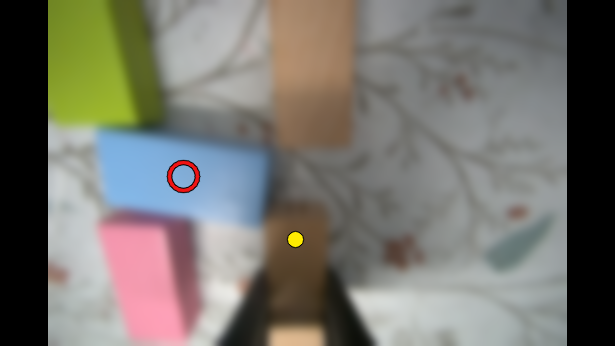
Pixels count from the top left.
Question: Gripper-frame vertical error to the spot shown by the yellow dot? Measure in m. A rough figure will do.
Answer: A correction of 0.03 m up.

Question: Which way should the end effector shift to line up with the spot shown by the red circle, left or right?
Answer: Left, as far as I can tell.

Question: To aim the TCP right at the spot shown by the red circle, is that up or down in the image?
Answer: Up, in the image.

